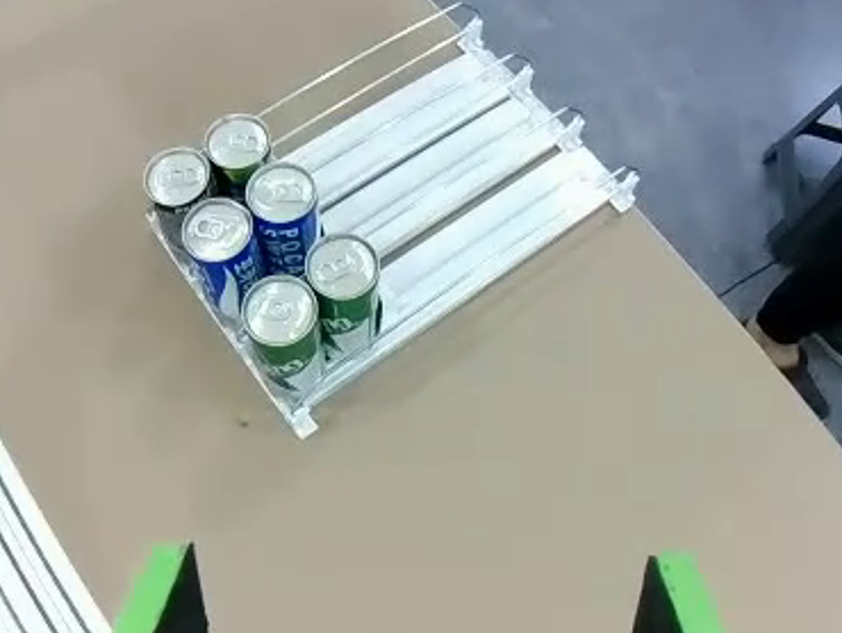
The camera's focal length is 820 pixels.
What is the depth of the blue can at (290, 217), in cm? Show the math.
Real size ≈ 4.6 cm
Edge pixels: (255, 225), (318, 212)
Apparent size = √((318 - 255)² + (225 - 212)²) = 64 px
Depth = focal length × real size / apparent size = 820 × 4.6 / 64 = 58.9 cm
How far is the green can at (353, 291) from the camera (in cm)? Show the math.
Real size ≈ 4.2 cm
Edge pixels: (317, 301), (377, 285)
Apparent size = √((377 - 317)² + (301 - 285)²) = 62 px
Depth = focal length × real size / apparent size = 820 × 4.2 / 62 = 55.5 cm
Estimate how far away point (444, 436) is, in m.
0.668
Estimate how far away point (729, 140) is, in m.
1.865
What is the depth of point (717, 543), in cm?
64.3
